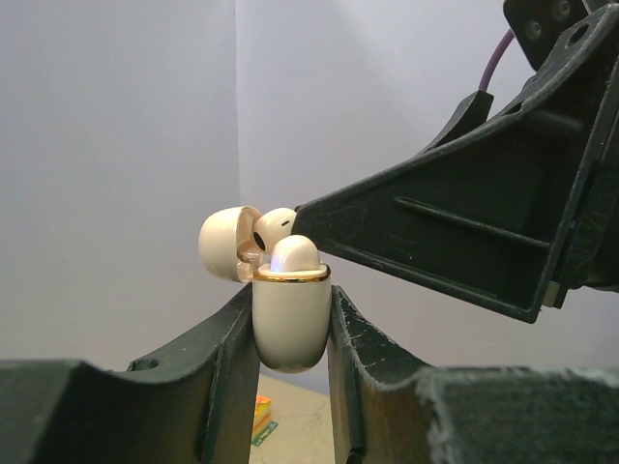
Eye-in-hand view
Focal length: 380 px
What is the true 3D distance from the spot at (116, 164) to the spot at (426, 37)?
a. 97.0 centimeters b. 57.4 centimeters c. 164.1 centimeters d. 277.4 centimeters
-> b. 57.4 centimeters
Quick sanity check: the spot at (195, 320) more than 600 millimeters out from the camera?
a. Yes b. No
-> a. Yes
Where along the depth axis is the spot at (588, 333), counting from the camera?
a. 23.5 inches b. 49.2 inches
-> a. 23.5 inches
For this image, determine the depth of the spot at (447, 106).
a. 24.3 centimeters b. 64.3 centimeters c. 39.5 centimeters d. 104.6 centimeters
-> b. 64.3 centimeters
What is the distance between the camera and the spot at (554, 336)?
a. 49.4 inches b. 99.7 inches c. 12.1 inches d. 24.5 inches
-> d. 24.5 inches
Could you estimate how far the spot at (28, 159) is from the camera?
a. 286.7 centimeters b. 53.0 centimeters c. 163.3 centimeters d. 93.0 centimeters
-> b. 53.0 centimeters
